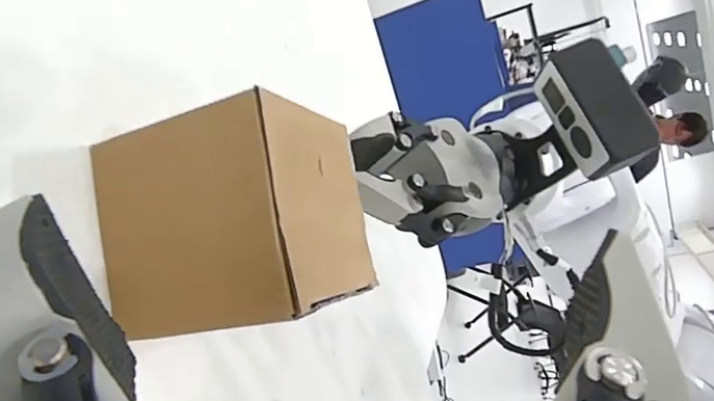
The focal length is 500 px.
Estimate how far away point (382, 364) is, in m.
0.440
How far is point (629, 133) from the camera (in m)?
0.239
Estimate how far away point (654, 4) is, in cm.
617.2
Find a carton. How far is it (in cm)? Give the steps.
Pixel: (230, 214)
Opposite edges: (206, 105), (249, 325)
Span in the image = √((249 − 206)² + (325 − 105)²) = 224 px
Real span ≈ 8.1 cm
Depth = focal length × real span ÷ span in the image = 500 × 8.1 ÷ 224 = 18.1 cm
